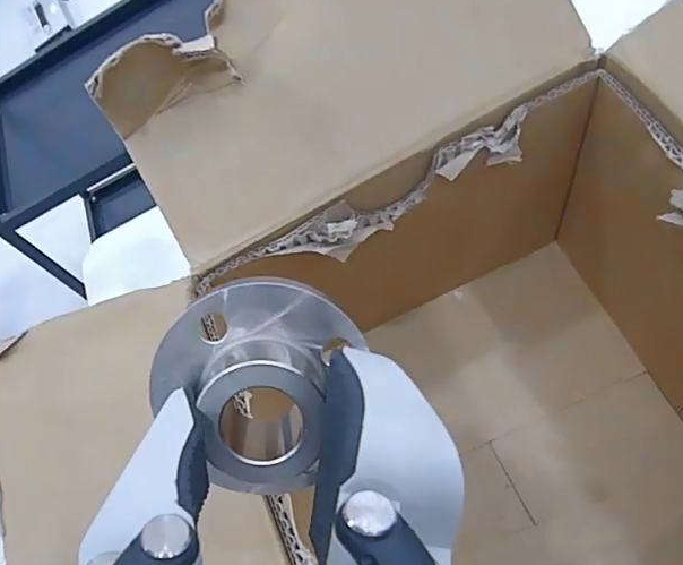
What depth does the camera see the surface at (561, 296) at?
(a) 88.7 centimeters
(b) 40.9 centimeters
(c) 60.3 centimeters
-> b
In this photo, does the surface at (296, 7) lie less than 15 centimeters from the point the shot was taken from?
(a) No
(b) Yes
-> a
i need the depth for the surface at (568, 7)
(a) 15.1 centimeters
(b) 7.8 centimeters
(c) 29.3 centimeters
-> c
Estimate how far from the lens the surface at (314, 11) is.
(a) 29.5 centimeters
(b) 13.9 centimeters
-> a
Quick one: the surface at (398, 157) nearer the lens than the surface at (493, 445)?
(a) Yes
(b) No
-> a
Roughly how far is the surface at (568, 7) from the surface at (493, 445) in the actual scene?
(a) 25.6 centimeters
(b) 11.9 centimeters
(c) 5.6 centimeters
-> a
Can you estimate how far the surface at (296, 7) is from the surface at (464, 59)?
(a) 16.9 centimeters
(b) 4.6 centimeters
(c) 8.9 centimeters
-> c
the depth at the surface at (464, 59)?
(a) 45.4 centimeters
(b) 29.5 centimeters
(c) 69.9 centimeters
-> b
